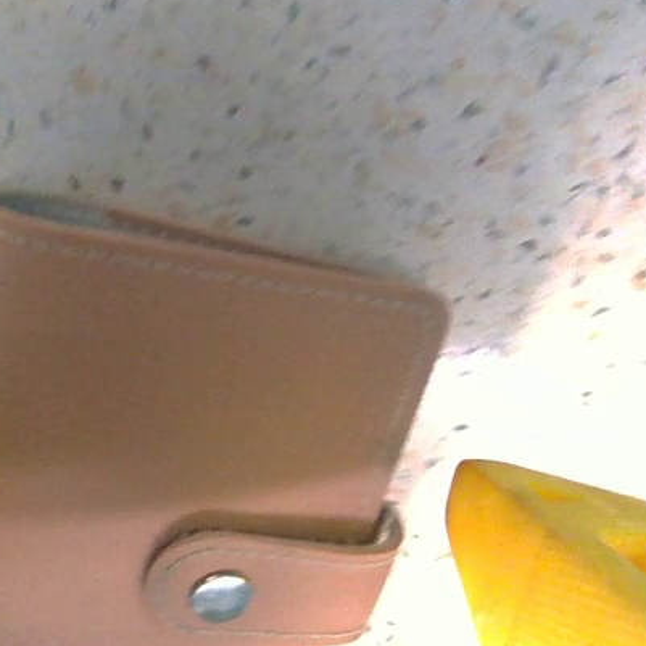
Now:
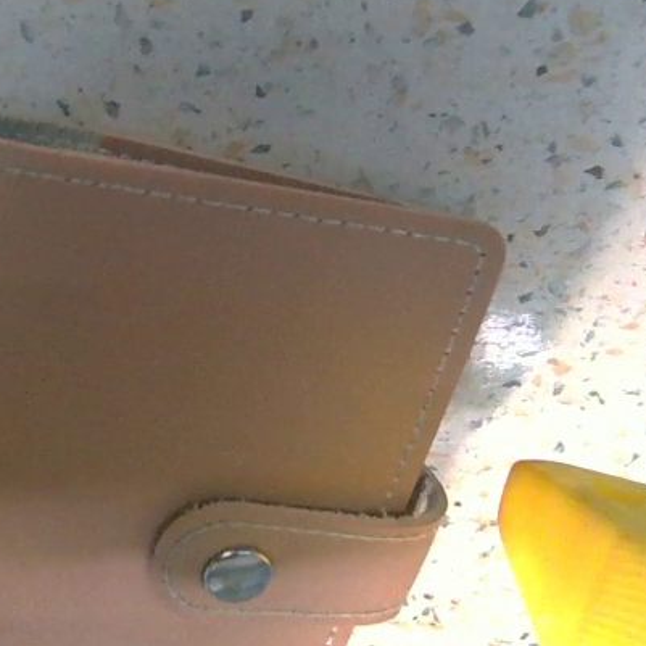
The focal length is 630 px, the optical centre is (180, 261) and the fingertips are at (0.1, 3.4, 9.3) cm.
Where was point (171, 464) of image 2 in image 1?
[163, 497]
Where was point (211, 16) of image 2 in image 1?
[204, 110]
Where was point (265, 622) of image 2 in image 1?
[244, 642]
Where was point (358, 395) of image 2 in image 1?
[326, 436]
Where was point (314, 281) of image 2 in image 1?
[289, 339]
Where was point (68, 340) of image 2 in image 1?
[78, 388]
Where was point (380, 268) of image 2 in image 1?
[345, 328]
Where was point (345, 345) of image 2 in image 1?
[315, 393]
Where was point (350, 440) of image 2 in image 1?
[319, 474]
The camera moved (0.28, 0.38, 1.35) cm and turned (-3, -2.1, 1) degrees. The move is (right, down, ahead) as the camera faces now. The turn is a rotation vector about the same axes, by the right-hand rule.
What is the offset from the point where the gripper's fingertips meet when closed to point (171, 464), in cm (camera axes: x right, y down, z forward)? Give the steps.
In image 1: (163, 497)
Lens distortion: small
With the camera's turn undone = (163, 497) rotated by (3, 2.1, -1) degrees = (190, 460)
Disparity in x = 190 − 171 = 19 px
Pixels from centre = 190 − 180 = 10 px
Depth = (focal length × move right − pixels from centre × move ahead) ÷ disparity = (630 × 0.28 − 10 × 1.35) ÷ 19 = (176.4 − 13.5) ÷ 19 = 162.9 ÷ 19 = 8.6 cm
Right of the camera = (x − centre x) × depth ÷ focal length = (171 − 180) × 8.6 ÷ 630 = -0.1 cm
Down from the camera = (y − centre y) × depth ÷ focal length = (464 − 261) × 8.6 ÷ 630 = 2.8 cm
Offset = (right, down, depth) − fingertips = (-0.1, 2.8, 8.6) − (0.1, 3.4, 9.3) = (-0.2, -0.6, -0.7) cm
If I closed now, would that point be between the fingertips? yes
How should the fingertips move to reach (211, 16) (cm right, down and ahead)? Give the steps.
In image 1: (204, 110)
Lens distortion: small
With the camera's turn undone = (204, 110) rotated by (3, 2.1, -1) degrees = (225, 74)
Disparity in y = 74 − 16 = 58 px
Pixels from centre = 74 − 261 = -187 px
Depth = (focal length × move down − pixels from centre × move ahead) ÷ disparity = (630 × 0.38 − (-187) × 1.35) ÷ 58 = (239.4 − (-252.45)) ÷ 58 = 491.85 ÷ 58 = 8.5 cm
Right of the camera = (x − centre x) × depth ÷ focal length = (211 − 180) × 8.5 ÷ 630 = 0.4 cm
Down from the camera = (y − centre y) × depth ÷ focal length = (16 − 261) × 8.5 ÷ 630 = -3.3 cm
Offset = (right, down, depth) − fingertips = (0.4, -3.3, 8.5) − (0.1, 3.4, 9.3) = (0.3, -6.7, -0.8) cm
If I closed now, would that point be between the fingertips? no
